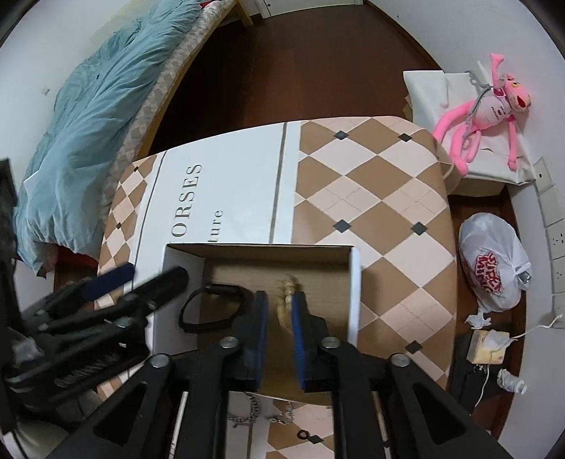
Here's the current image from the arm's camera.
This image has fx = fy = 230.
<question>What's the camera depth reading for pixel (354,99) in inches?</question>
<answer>Approximately 32.9 inches</answer>
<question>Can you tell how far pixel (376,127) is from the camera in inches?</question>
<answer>Approximately 10.0 inches</answer>
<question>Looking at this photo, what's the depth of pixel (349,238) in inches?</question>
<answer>Approximately 8.9 inches</answer>
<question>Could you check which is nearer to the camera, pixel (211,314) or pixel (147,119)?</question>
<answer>Pixel (211,314)</answer>
